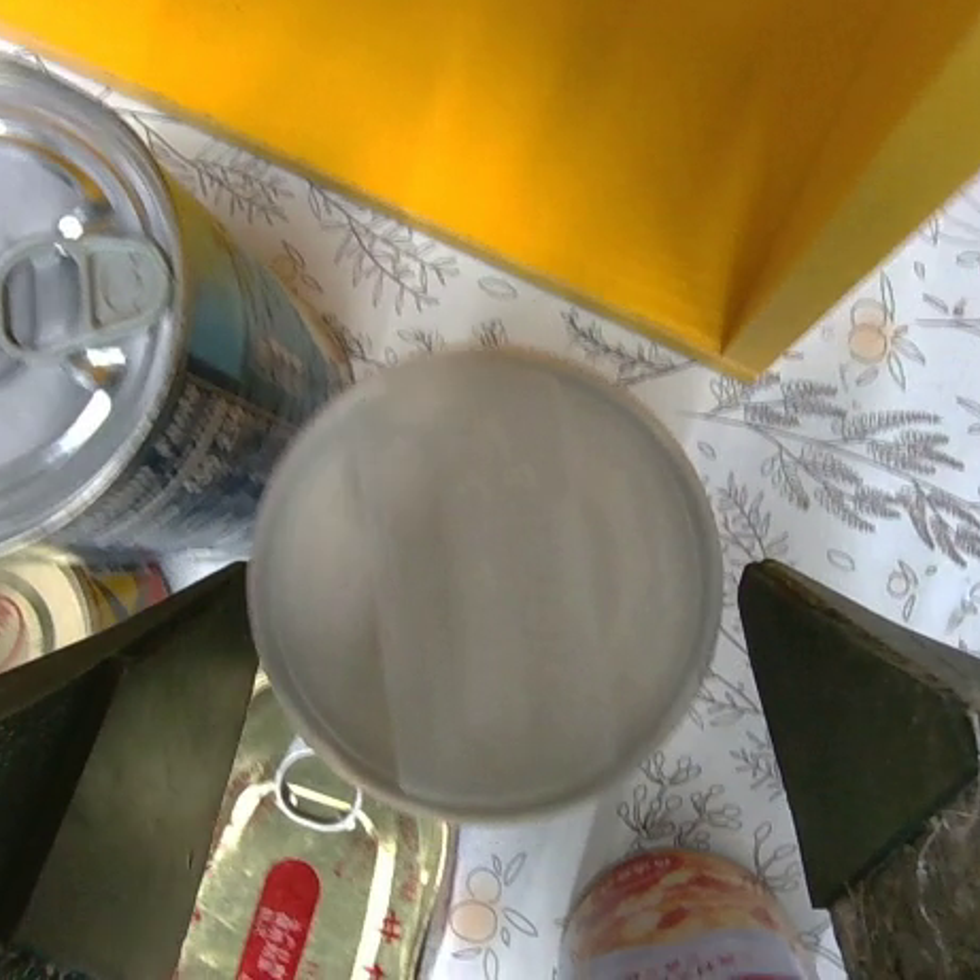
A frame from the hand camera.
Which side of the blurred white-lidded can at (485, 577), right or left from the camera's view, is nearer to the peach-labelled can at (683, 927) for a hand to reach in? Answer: right
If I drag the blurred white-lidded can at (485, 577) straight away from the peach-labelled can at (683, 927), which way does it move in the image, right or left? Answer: left
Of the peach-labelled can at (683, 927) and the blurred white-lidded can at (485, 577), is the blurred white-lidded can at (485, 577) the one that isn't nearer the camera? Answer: no
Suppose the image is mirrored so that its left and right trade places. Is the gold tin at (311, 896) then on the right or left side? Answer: right
